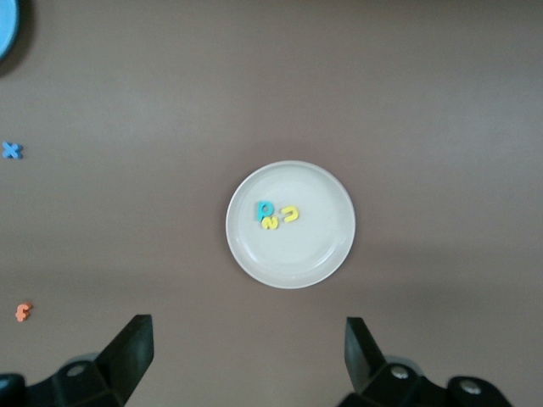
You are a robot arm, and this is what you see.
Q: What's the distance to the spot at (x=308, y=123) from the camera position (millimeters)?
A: Roughly 509 mm.
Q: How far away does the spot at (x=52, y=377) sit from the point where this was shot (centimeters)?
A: I'd estimate 10.3 cm.
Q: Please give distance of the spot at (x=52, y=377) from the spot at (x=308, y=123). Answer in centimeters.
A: approx 46.1 cm
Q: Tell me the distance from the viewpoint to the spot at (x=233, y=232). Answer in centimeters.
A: Looks like 51.4 cm.
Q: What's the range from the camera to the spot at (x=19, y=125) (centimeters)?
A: Close to 51.5 cm.
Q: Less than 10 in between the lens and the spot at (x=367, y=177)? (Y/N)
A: N
